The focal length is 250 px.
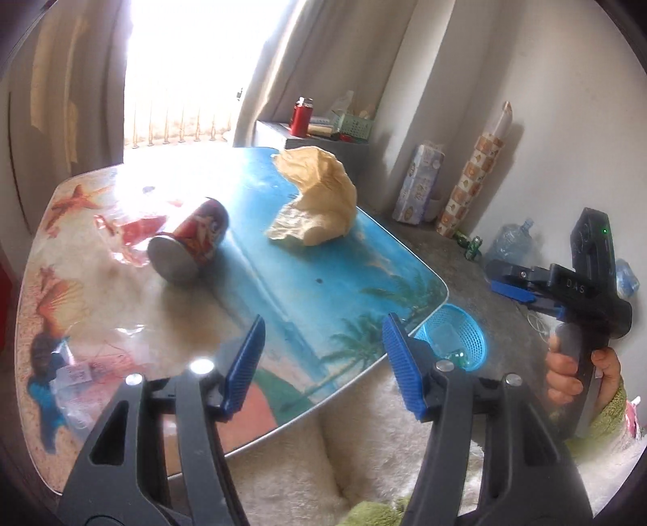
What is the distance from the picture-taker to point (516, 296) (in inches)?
9.39

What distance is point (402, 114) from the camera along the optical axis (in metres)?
1.238

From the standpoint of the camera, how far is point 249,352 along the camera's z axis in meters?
0.091

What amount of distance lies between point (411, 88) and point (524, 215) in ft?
3.637

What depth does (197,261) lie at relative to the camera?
0.698ft

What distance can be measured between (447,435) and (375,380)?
199 mm

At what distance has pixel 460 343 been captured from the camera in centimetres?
74.3

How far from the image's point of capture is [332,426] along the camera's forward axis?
0.194 metres

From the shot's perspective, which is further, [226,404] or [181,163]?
[181,163]

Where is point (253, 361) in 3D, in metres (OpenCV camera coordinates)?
(-0.029, 0.043, 0.094)

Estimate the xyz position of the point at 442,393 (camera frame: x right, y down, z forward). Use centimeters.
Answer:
(3.8, 4.4, 6.5)

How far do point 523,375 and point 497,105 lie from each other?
1.691 metres

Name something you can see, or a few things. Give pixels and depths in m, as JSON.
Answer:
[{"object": "beach-print table", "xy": [307, 291], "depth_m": 0.283}, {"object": "red printed can", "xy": [194, 243], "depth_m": 0.211}, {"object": "crumpled beige paper bag", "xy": [320, 202], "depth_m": 0.390}, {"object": "pack", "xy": [421, 182], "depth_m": 1.415}]

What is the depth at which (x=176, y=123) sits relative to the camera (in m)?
1.631

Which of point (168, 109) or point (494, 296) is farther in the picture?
point (168, 109)

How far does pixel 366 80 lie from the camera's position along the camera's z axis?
1.215 m

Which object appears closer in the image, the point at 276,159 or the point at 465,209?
the point at 276,159

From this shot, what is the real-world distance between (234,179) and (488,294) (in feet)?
4.774
